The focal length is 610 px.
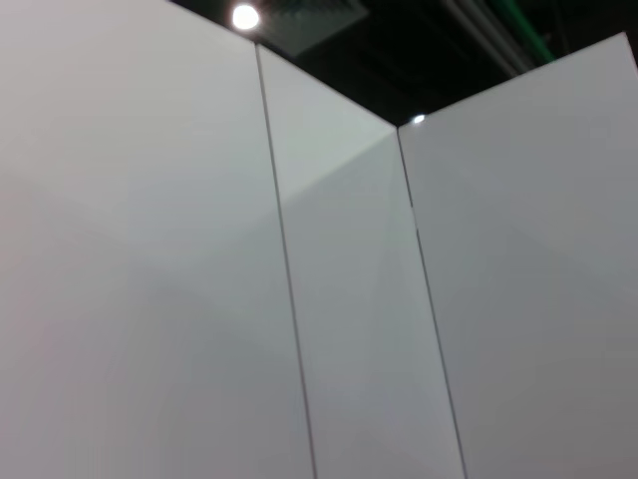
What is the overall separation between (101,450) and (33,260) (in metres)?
0.16

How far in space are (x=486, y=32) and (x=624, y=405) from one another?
2.96 m

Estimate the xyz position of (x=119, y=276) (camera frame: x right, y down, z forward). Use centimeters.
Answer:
(-17.1, 3.1, 53.9)

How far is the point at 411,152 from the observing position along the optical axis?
42.29 inches

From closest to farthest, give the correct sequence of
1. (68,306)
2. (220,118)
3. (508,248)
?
(68,306), (220,118), (508,248)

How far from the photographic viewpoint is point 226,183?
68.5cm

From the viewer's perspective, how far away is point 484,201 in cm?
98.6

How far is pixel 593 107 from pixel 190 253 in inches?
25.74

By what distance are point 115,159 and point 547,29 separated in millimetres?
4073

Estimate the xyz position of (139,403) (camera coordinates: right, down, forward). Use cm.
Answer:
(-14.8, 13.8, 52.1)

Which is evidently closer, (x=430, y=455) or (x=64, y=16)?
(x=64, y=16)

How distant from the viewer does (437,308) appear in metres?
1.00

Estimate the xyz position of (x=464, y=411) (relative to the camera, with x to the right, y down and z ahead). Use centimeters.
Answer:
(23.6, 26.4, 95.0)

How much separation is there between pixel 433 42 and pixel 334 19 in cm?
73.7

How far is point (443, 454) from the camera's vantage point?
2.928 feet

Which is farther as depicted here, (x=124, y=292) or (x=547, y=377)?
(x=547, y=377)

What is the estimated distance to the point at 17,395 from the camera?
444 mm

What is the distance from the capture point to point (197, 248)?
624 mm

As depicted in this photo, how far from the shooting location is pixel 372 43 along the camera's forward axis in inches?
145.03

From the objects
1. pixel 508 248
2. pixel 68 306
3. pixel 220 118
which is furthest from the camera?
pixel 508 248

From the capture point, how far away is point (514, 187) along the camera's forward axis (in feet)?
3.15

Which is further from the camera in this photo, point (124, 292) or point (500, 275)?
point (500, 275)

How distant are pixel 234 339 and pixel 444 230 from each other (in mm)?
506
